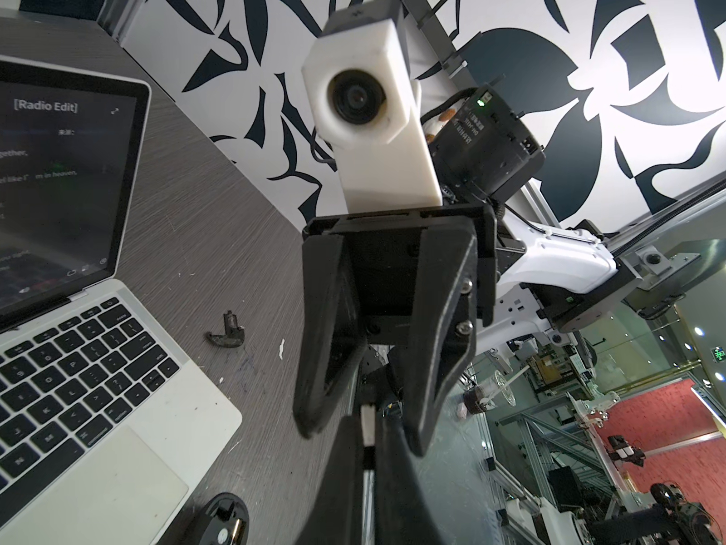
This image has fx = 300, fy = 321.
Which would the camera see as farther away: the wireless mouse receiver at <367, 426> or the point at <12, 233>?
The point at <12, 233> is deeper.
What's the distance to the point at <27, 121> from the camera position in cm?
Roughly 18.8 cm from the viewpoint.
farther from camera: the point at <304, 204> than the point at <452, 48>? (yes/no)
yes
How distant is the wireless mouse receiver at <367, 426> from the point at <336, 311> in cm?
4.5 cm
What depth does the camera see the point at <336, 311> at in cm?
It's roughly 12.3 cm from the lens.
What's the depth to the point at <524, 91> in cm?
The camera is 57.4 cm from the point at <524, 91>.
